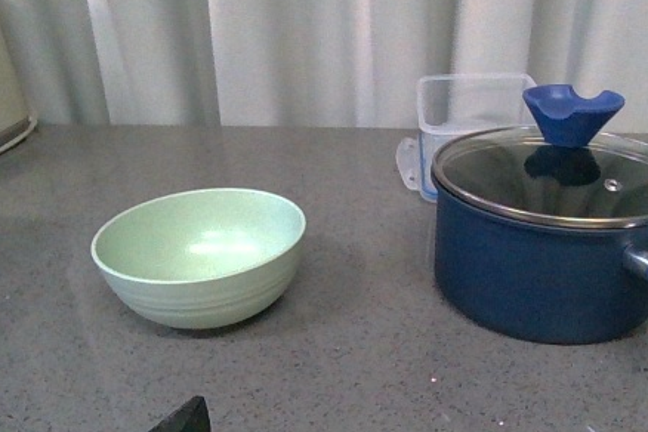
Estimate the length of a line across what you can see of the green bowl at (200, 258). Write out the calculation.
True span ≈ 12.1 cm
Edge pixels: (93, 258), (299, 258)
Span in the image = 299 − 93 = 206 px
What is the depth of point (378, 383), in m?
0.33
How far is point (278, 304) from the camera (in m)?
0.40
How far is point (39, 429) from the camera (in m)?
0.30
